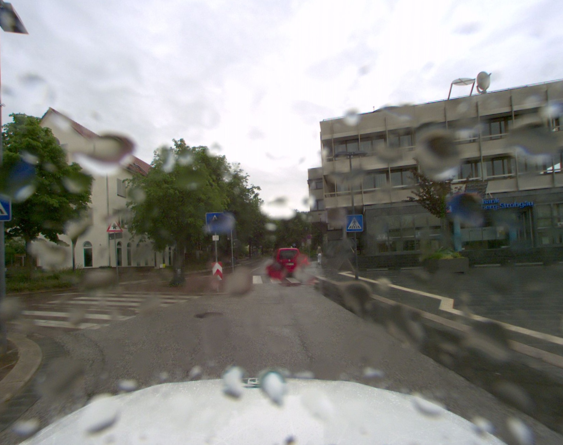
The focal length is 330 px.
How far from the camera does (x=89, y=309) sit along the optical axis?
9.35 meters

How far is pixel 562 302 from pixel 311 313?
19.9 ft

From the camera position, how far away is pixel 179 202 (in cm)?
1532

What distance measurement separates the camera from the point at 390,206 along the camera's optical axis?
3225 centimetres

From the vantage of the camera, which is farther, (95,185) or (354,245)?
(354,245)

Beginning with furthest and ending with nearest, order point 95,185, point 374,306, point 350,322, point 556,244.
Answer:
point 95,185 > point 556,244 > point 374,306 > point 350,322

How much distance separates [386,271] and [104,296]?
52.6 ft

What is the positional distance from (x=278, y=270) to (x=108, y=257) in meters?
17.8

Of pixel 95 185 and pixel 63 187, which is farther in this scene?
pixel 95 185

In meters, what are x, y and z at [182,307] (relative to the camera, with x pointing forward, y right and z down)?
(9.49, -3.01, 2.53)

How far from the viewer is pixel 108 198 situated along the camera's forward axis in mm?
29485

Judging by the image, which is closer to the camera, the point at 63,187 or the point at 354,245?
the point at 63,187

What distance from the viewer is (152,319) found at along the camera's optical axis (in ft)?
25.4

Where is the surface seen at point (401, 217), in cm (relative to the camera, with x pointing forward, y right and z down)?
(2805, 962, -32)

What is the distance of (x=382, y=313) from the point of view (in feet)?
26.8

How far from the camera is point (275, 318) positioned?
766 cm

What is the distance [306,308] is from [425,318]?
9.66ft

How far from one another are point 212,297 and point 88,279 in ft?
38.0

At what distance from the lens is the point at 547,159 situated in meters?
31.1

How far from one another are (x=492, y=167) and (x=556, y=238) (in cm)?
1184

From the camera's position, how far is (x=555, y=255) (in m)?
20.1

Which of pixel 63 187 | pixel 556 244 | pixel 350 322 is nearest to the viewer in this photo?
pixel 350 322

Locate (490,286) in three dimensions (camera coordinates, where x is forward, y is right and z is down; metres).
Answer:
(11.86, 7.06, 2.22)
